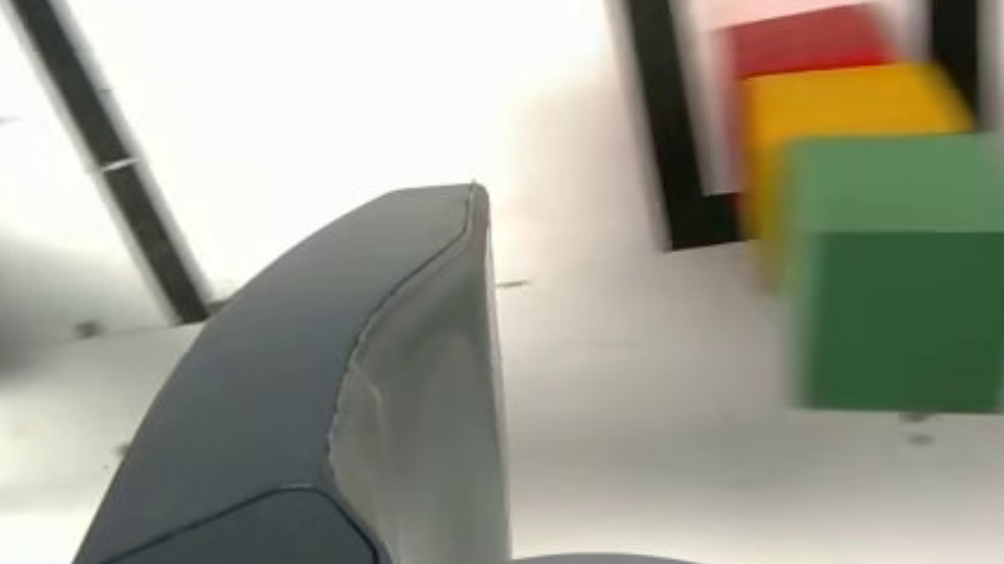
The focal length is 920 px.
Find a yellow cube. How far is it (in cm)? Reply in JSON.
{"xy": [899, 99], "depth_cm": 20.1}
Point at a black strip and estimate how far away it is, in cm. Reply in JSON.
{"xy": [38, 8], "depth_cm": 29.3}
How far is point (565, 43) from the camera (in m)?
0.27
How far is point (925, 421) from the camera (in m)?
0.32
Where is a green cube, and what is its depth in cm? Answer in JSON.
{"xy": [920, 236], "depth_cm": 14.5}
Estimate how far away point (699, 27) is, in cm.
26.0
